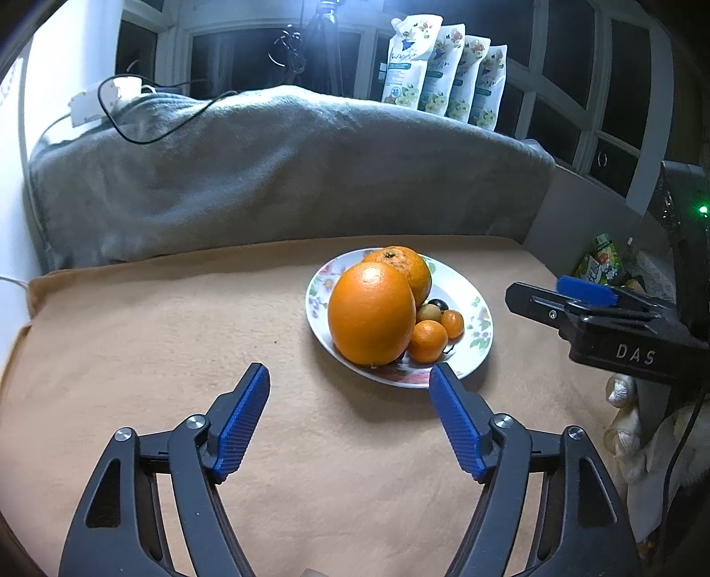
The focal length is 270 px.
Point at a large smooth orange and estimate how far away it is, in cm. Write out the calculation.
Location: (371, 307)
Opposite edges: (371, 262), (371, 365)
Apparent size = 365 - 262 = 103 px
Actual size ~ 7.1 cm
Distance = focal length * actual size / apparent size = 270 * 7.1 / 103 = 18.6 cm
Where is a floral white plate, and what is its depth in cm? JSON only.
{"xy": [469, 349], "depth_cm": 22.4}
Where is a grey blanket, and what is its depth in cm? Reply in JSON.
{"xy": [284, 163], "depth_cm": 25.6}
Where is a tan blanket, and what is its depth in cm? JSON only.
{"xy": [349, 481], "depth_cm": 15.1}
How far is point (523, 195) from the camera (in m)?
0.376
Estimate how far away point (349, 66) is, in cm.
77.0
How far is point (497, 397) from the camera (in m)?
0.207
